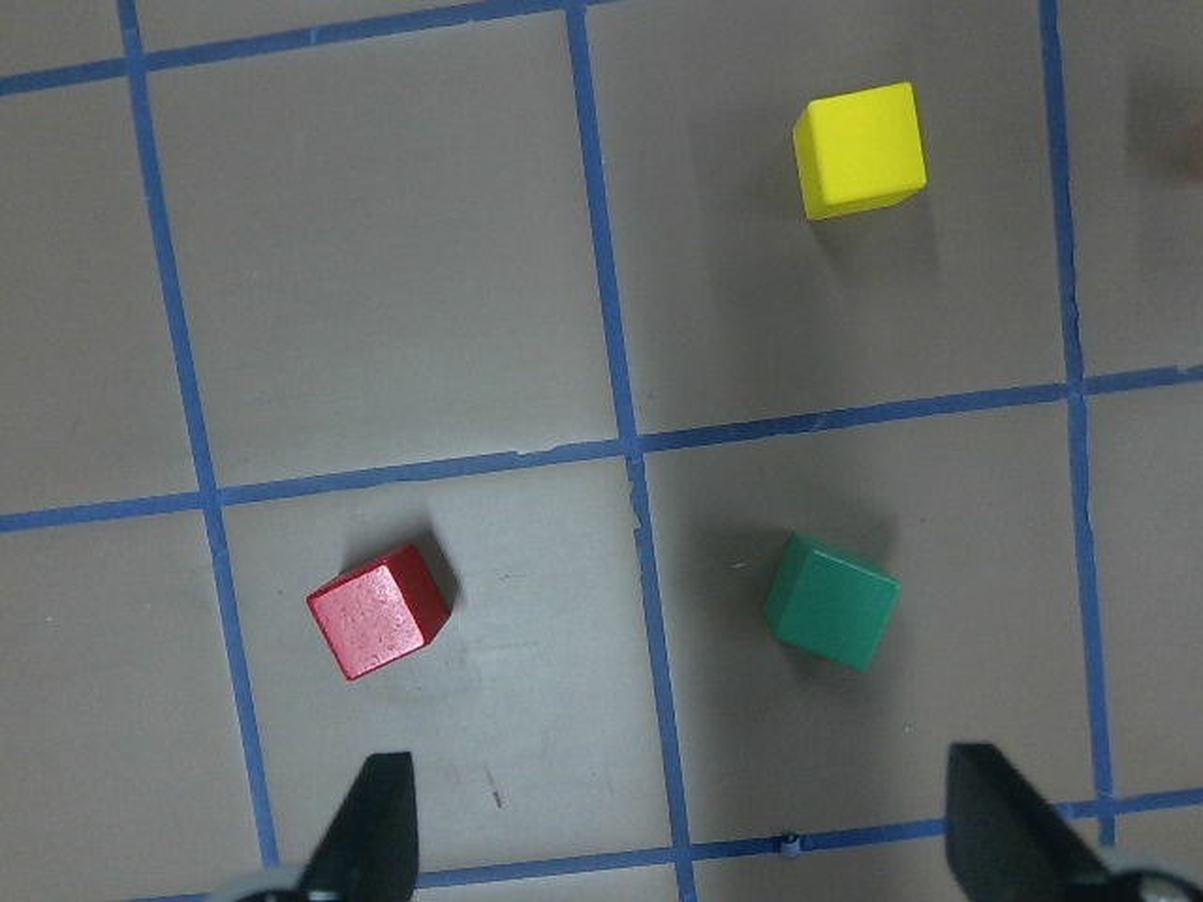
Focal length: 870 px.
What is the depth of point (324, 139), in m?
0.472
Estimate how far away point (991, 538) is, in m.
0.481
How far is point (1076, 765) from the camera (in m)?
0.492
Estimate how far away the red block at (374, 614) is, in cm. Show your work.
Physical span ≈ 6.3 cm
Opposite edges: (325, 639), (435, 584)
Apparent span = √((435 − 325)² + (639 − 584)²) = 123 px
Distance = focal length × physical span ÷ apparent span = 870 × 6.3 ÷ 123 = 44.6 cm
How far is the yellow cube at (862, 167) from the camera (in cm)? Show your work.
Physical span ≈ 5.4 cm
Opposite edges: (848, 95), (870, 207)
Apparent span = √((870 − 848)² + (207 − 95)²) = 114 px
Distance = focal length × physical span ÷ apparent span = 870 × 5.4 ÷ 114 = 41.2 cm
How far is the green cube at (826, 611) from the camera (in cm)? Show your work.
Physical span ≈ 5.2 cm
Opposite edges: (812, 650), (849, 554)
Apparent span = √((849 − 812)² + (650 − 554)²) = 103 px
Distance = focal length × physical span ÷ apparent span = 870 × 5.2 ÷ 103 = 43.9 cm
